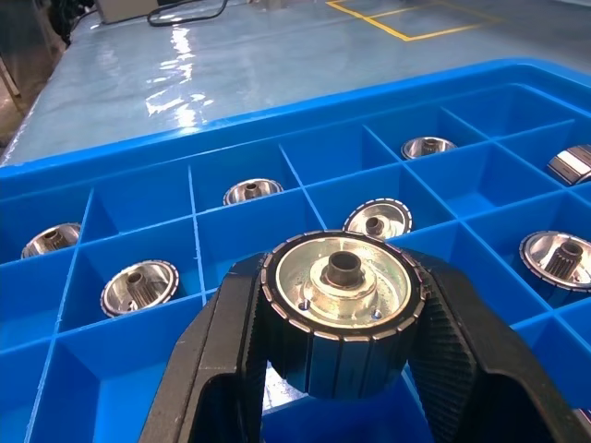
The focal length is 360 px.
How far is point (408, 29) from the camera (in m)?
0.538
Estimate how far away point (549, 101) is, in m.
0.225
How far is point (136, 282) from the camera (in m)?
0.164
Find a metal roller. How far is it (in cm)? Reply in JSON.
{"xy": [345, 294], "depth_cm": 7.3}
